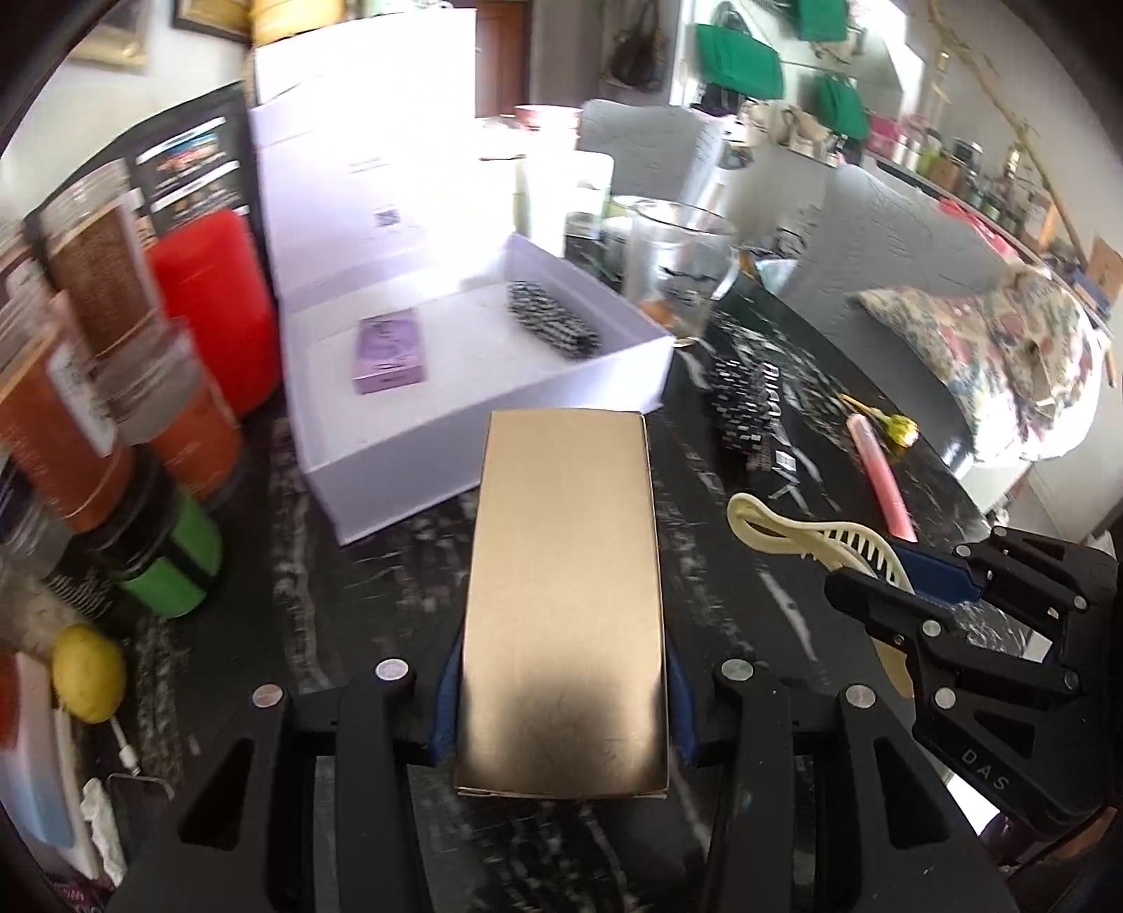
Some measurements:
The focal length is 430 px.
Leave the leftmost of the two items and take the other. Which one gets taken, the pink tube or the checked black-and-white roll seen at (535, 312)?
The pink tube

Which direction, right or left as seen by the camera, moves the pink tube horizontally farther from the checked black-and-white roll?
Right

